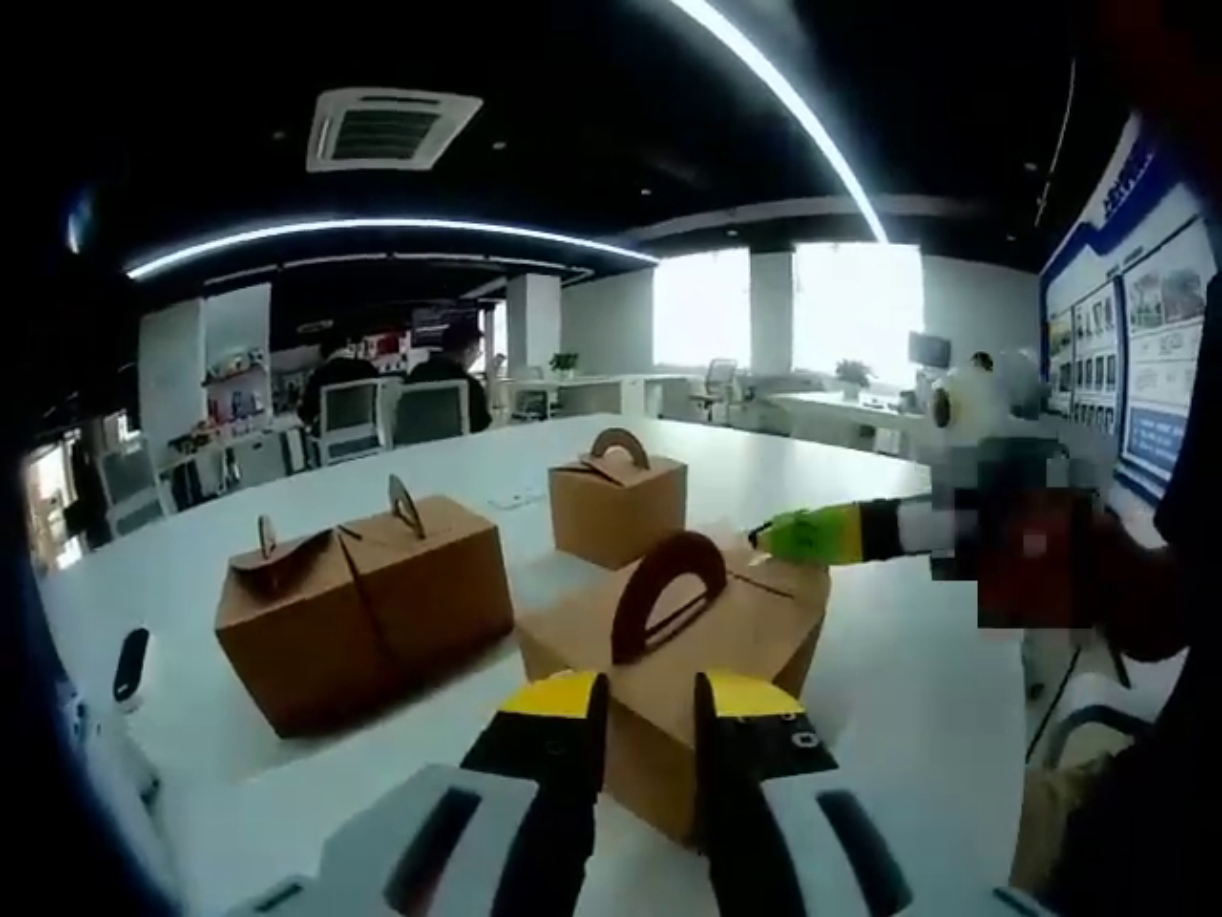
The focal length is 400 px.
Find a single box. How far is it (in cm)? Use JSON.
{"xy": [617, 501], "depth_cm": 33.5}
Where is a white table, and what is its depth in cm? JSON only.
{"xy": [919, 705], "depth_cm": 17.8}
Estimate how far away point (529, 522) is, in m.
0.468
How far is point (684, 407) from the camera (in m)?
4.682
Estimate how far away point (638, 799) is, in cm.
13.1
